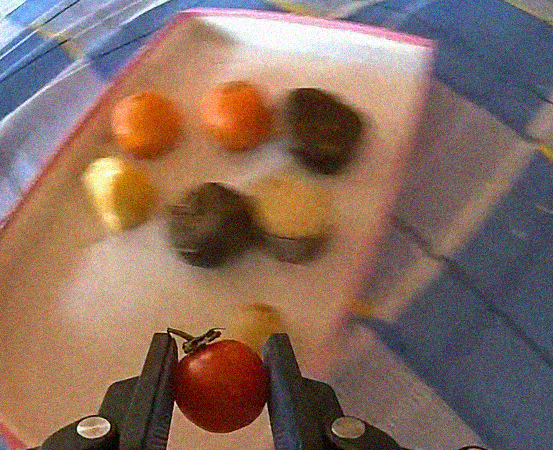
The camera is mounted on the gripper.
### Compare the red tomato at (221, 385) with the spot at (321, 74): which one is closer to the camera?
The red tomato at (221, 385)

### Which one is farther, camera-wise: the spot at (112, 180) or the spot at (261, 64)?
The spot at (261, 64)

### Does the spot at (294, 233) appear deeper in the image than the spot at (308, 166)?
No

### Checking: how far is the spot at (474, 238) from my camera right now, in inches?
8.1 in

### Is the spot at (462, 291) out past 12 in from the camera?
No

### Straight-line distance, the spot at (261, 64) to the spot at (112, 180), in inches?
5.6 in

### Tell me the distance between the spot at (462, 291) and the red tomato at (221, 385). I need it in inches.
5.5 in

